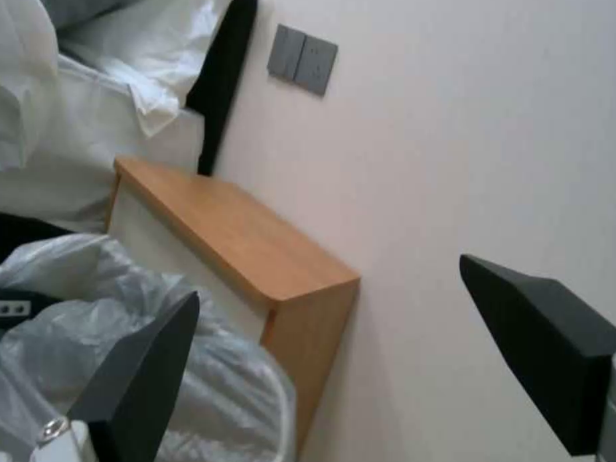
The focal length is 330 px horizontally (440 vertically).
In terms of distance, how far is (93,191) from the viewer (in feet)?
2.049

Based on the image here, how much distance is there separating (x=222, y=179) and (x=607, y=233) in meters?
0.817

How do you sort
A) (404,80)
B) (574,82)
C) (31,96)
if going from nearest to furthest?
(31,96)
(574,82)
(404,80)

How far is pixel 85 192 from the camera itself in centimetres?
61.3

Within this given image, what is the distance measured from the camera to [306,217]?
77.3 cm

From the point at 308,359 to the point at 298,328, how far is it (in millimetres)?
107

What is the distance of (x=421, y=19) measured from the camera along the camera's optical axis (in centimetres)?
65.5

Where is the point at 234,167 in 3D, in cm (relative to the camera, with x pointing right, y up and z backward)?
(-19.8, 12.9, -88.2)

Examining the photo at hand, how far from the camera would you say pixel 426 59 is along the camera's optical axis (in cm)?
64.9

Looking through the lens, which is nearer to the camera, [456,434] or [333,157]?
[456,434]

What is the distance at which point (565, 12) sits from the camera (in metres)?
0.541

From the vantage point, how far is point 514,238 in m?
0.570

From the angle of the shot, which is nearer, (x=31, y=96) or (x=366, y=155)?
(x=31, y=96)

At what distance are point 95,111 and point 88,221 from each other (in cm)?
15.9

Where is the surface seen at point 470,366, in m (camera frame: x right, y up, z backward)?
(0.301, -0.189, -0.598)

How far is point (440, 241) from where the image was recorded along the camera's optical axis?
62.8 centimetres

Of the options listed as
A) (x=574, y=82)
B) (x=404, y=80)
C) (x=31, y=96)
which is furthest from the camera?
(x=404, y=80)

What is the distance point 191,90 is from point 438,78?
59.6 centimetres

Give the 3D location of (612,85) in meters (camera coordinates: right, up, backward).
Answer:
(0.480, 0.172, -0.509)

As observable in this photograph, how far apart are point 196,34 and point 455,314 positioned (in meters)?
0.726

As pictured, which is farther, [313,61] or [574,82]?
[313,61]

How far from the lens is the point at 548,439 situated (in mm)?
539

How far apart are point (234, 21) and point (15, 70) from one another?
0.510 m
